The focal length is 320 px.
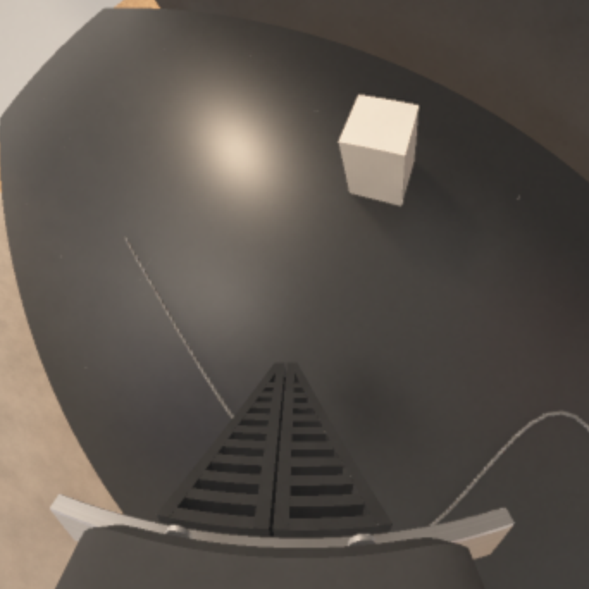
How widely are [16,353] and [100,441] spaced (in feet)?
1.699

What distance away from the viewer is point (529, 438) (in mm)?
191

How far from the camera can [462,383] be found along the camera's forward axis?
0.218 metres

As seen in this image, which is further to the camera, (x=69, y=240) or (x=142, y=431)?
(x=69, y=240)

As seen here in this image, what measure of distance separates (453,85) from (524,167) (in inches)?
13.19

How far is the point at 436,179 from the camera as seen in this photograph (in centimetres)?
25.8

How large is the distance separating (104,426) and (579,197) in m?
0.538

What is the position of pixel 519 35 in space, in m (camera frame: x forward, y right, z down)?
(0.262, 0.307, -0.350)

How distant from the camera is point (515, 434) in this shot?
194mm

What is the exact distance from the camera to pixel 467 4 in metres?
0.278

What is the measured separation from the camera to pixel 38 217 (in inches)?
16.27

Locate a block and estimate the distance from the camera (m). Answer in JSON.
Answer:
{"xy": [379, 148], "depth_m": 0.199}

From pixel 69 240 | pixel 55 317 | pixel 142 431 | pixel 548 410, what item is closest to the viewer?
pixel 548 410

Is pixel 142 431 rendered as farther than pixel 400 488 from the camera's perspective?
Yes

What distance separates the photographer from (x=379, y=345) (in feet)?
0.792

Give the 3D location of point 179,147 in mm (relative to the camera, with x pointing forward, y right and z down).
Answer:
(349, -141, -177)

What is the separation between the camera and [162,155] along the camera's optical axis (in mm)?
354

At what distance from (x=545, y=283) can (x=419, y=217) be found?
4.91 inches
